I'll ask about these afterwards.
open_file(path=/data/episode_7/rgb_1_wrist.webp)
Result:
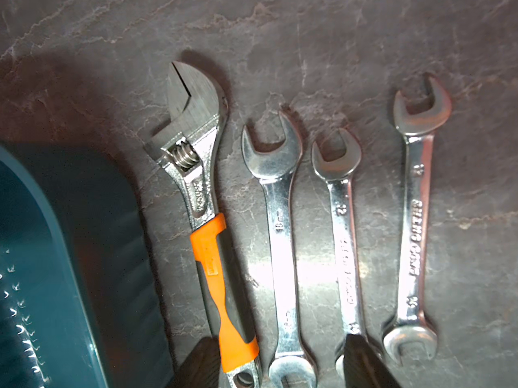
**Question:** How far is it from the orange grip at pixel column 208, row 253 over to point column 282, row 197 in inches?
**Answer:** 2.2 inches.

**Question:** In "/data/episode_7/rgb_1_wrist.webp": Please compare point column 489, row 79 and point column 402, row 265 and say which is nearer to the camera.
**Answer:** Point column 489, row 79.

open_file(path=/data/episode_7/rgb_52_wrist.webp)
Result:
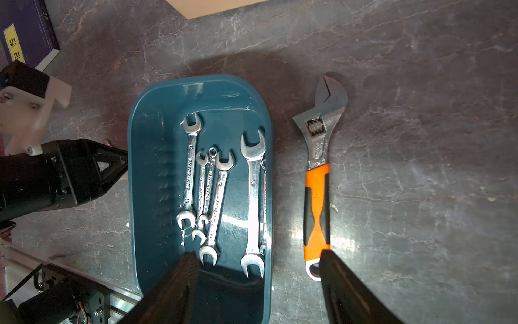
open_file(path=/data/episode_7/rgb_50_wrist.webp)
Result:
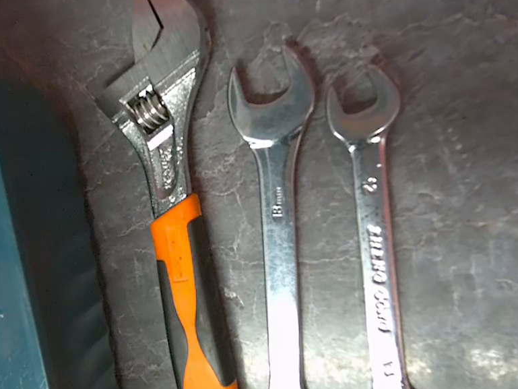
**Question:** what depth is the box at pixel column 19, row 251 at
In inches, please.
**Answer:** 5.9 inches.

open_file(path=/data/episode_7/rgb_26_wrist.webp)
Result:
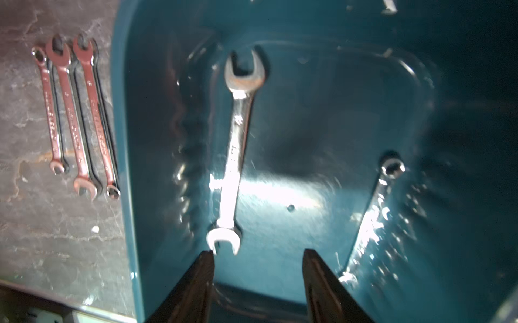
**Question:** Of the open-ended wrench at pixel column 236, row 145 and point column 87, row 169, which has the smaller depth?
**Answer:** The open-ended wrench at pixel column 236, row 145.

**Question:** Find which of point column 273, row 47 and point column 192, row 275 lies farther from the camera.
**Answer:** Point column 273, row 47.

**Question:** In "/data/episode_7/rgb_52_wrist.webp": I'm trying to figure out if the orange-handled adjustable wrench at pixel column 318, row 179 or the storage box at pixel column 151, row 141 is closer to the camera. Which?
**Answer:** The orange-handled adjustable wrench.

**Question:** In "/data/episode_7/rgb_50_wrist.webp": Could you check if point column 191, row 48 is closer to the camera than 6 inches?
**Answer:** Nope.

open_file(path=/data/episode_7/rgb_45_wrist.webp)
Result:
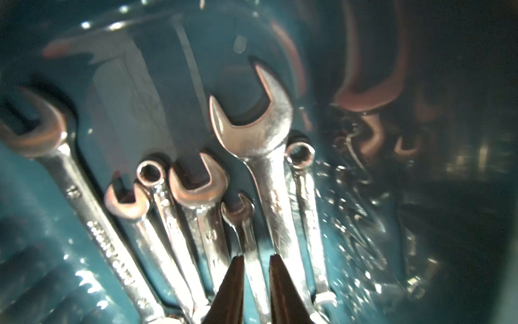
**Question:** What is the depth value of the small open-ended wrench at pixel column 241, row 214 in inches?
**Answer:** 3.7 inches.

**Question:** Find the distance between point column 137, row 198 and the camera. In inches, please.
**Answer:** 3.4 inches.

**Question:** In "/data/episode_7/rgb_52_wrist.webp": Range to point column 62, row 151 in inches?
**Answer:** 7.3 inches.

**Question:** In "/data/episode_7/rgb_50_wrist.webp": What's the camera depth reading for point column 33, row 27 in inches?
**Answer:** 8.4 inches.

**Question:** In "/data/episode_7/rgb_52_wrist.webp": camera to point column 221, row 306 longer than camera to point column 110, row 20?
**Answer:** Nope.

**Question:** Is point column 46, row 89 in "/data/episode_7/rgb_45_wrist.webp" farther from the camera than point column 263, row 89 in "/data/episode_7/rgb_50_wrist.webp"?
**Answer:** Nope.

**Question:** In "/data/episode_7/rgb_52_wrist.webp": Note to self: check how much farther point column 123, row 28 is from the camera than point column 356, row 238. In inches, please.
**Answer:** 3.5 inches.

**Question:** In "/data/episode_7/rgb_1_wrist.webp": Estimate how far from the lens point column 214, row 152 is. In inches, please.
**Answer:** 6.4 inches.

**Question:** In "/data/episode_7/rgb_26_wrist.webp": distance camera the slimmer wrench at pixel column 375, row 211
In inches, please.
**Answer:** 5.2 inches.

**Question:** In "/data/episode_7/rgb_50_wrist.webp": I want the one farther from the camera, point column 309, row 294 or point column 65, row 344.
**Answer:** Point column 309, row 294.

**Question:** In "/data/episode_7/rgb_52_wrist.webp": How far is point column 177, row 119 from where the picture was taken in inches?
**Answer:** 9.7 inches.

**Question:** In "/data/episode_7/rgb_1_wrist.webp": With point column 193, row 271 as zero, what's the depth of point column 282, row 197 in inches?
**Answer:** -1.2 inches.

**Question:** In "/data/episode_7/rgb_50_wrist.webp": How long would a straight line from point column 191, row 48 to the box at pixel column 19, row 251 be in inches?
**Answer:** 3.9 inches.

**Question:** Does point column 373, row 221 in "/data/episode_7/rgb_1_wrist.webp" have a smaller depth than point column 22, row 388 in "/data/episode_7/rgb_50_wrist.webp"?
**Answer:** Yep.

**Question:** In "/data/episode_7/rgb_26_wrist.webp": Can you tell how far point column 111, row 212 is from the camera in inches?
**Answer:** 6.9 inches.

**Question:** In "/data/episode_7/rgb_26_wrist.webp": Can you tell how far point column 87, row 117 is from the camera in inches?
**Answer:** 5.9 inches.

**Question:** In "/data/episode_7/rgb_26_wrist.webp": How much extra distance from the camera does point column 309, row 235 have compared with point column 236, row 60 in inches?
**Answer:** 1.3 inches.

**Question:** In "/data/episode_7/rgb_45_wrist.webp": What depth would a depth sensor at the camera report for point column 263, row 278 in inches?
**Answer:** 4.4 inches.

